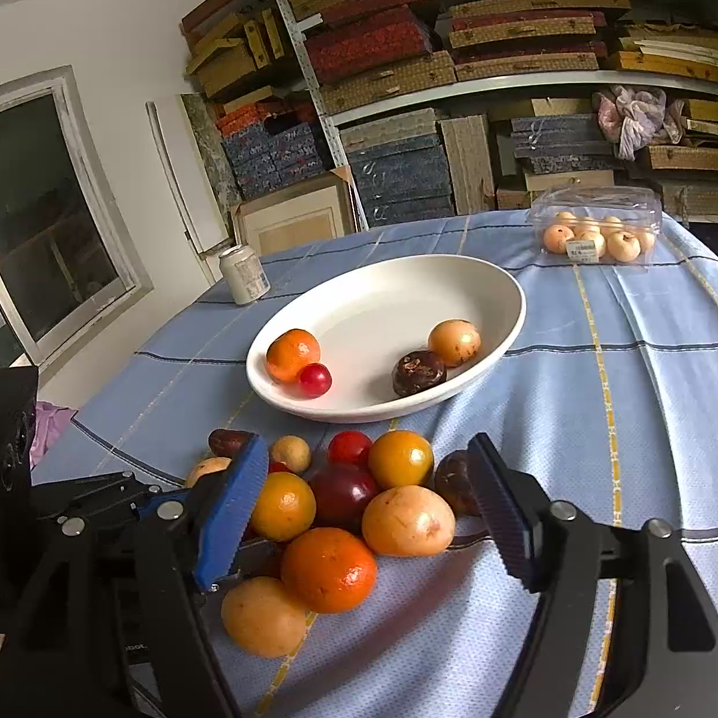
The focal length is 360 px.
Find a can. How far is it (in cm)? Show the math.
Pixel: (244, 274)
Edges: (225, 282), (262, 265)
Apparent span = √((262 − 225)² + (282 − 265)²) = 41 px
Actual span ≈ 6.4 cm
Depth = focal length × actual span ÷ apparent span = 360 × 6.4 ÷ 41 = 56.2 cm
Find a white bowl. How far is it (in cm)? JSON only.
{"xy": [494, 275], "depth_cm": 32.8}
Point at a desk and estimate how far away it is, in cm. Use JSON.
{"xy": [663, 386], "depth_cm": 18.8}
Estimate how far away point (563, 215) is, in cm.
39.1
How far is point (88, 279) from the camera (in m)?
1.139
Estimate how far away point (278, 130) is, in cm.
144.5
